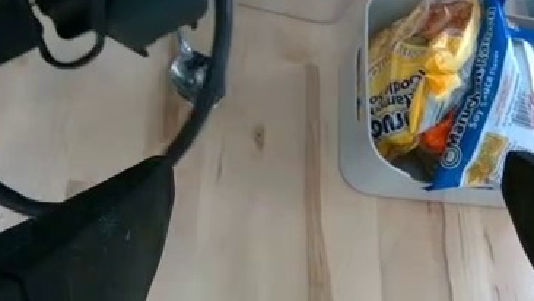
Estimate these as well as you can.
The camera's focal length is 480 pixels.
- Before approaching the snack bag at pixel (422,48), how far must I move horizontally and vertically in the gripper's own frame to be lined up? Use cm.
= right by 6.5; down by 2.2
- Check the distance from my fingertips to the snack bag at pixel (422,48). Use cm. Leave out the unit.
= 21.7
